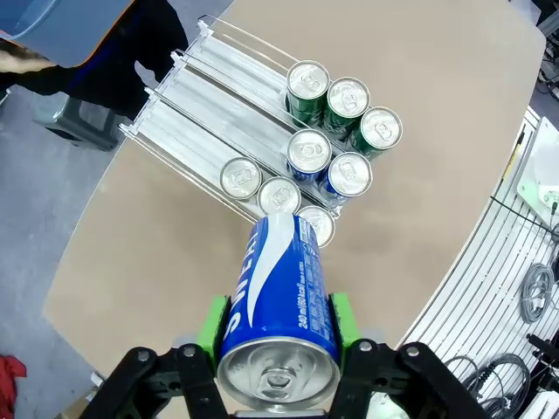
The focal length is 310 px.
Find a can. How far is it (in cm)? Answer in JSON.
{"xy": [280, 355], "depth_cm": 10.6}
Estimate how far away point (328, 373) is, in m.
0.108
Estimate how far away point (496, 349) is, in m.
0.605
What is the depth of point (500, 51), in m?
0.478
